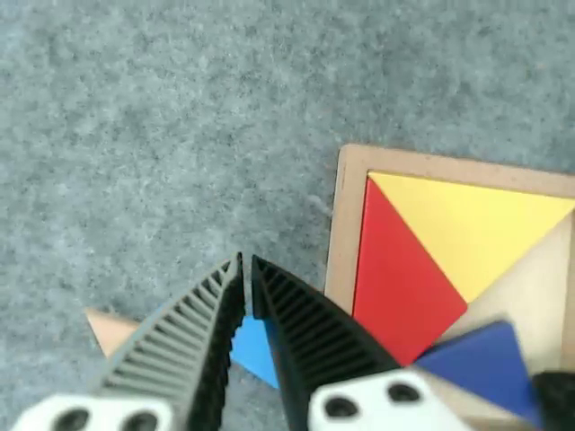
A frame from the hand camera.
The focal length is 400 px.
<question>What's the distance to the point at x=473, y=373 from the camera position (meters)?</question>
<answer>0.171</answer>
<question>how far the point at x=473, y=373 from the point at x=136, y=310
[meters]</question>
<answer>0.141</answer>
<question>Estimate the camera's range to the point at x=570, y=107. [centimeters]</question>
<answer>18.9</answer>
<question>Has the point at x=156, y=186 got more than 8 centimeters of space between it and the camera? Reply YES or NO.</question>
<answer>YES</answer>
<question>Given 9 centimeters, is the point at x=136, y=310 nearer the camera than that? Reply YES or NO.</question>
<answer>NO</answer>
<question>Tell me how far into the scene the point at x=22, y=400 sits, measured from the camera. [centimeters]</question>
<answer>15.2</answer>
